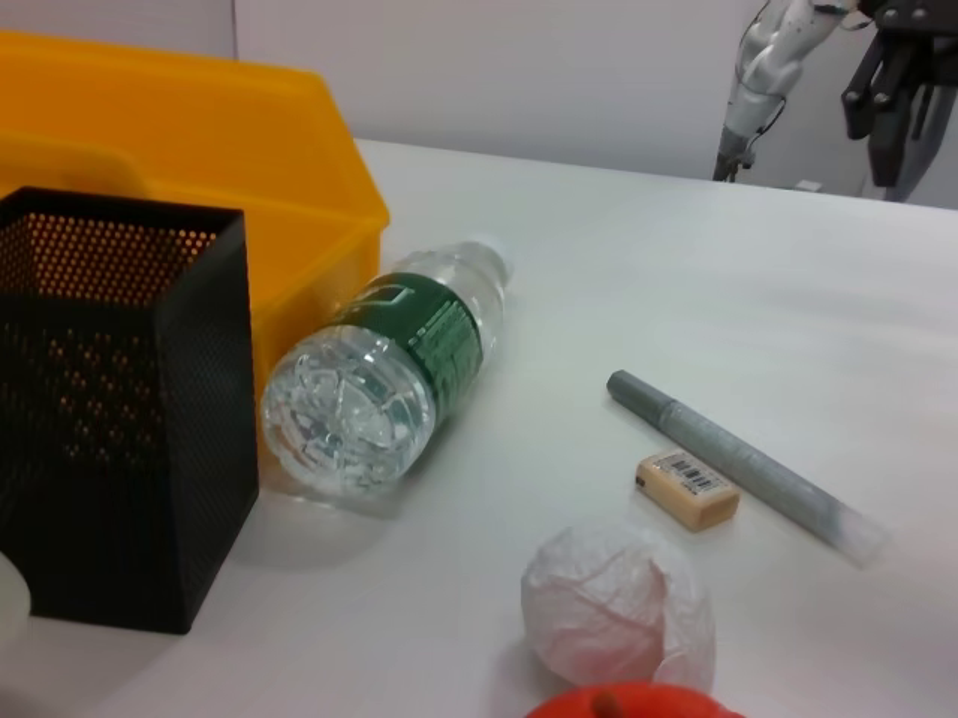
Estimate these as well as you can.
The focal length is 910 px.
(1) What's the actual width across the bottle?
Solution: Roughly 6.0 centimeters
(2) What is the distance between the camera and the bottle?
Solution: Roughly 31.3 centimeters
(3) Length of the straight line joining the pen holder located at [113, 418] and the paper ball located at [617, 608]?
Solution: Roughly 14.2 centimeters
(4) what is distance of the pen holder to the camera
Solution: Roughly 23.9 centimeters
